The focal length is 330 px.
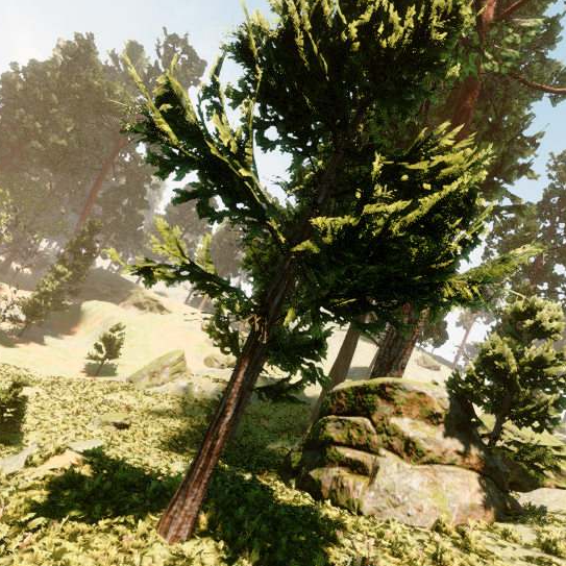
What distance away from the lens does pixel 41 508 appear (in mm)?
7380

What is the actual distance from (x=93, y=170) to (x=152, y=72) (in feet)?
74.0

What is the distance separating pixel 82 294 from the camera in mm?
68020

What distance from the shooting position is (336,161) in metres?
9.15

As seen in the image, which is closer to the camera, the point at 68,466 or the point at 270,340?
the point at 270,340

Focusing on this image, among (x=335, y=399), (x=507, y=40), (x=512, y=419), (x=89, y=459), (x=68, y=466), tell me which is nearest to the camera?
(x=68, y=466)

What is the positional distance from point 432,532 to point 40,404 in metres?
24.8

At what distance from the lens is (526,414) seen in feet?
37.9

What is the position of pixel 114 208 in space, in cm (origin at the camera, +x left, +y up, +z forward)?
(3259, 1419, 6779)

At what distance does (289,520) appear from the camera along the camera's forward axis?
880cm

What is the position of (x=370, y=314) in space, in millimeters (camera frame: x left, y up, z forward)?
(-8578, -3097, 31802)

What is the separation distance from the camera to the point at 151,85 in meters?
68.8

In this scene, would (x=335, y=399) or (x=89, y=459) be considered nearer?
(x=89, y=459)

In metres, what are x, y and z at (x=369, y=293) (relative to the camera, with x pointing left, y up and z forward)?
(-1.61, -0.20, 6.05)

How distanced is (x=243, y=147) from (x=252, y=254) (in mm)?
11475

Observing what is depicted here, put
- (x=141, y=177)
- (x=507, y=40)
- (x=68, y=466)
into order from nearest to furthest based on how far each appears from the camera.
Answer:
(x=68, y=466), (x=507, y=40), (x=141, y=177)

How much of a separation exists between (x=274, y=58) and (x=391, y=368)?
47.4ft

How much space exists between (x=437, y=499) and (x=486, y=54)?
18.8m

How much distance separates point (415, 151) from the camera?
26.4ft

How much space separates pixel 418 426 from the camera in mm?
12373

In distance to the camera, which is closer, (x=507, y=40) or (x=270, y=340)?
(x=270, y=340)

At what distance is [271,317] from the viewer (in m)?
8.04

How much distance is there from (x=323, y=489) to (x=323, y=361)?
58.9 meters
